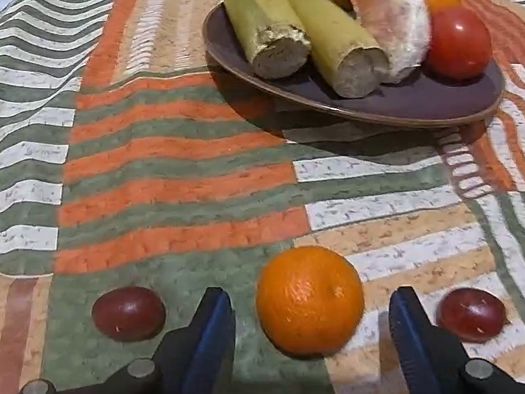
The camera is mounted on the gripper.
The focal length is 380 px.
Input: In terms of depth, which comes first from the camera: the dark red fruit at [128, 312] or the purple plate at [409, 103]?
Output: dark red fruit
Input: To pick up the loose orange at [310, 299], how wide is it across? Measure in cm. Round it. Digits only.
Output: 4
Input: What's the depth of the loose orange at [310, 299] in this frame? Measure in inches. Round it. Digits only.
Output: 4
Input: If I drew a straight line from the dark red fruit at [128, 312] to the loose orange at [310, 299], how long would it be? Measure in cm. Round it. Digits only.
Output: 7
